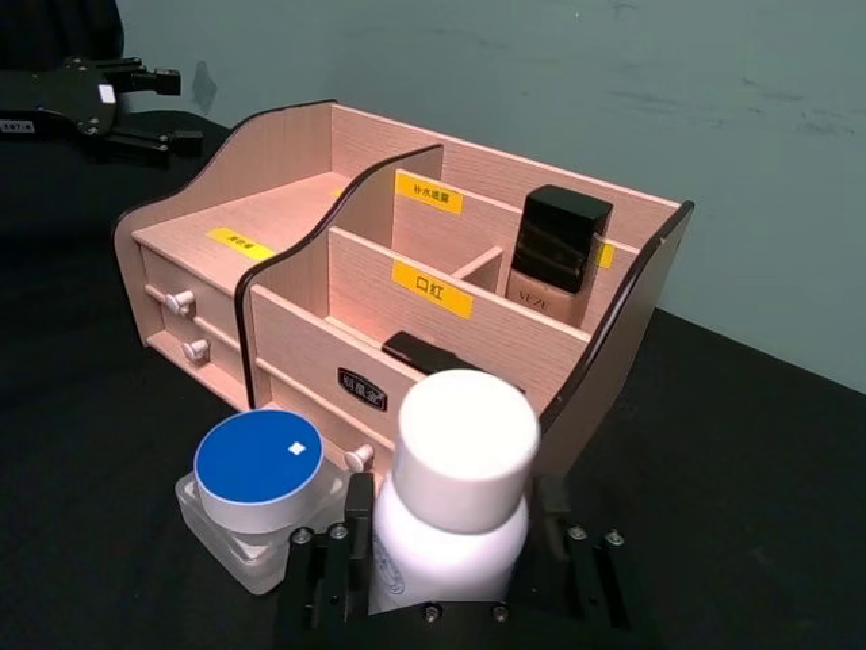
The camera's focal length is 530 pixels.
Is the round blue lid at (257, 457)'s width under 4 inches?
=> Yes.
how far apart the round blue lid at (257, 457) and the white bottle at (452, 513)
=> Roughly 13.0 centimetres.
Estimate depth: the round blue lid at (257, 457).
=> Roughly 22.6 centimetres.
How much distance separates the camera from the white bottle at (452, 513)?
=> Roughly 12.3 centimetres.
